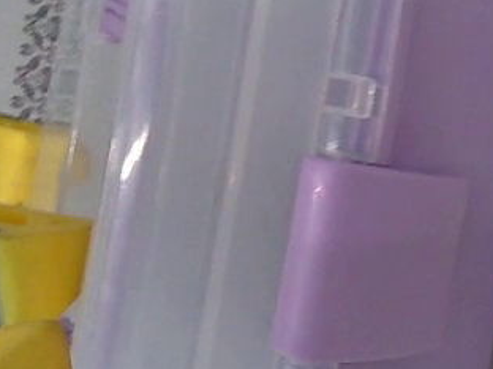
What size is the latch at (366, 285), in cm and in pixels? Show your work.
Actual size ~ 4.8 cm
Edges: (352, 361), (388, 167)
Size in the image = sqrt((388 - 352)**2 + (361 - 167)**2) = 197 px
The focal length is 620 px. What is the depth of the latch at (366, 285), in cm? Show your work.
Distance from the camera = focal length * actual size / size in the image = 620 * 4.8 / 197 = 15.1 cm
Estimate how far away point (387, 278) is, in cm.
15.5
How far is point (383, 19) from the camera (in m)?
0.151
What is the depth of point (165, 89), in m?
0.136
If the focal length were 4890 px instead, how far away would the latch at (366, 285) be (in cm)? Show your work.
Distance from the camera = focal length * actual size / size in the image = 4890 * 4.8 / 197 = 119.1 cm
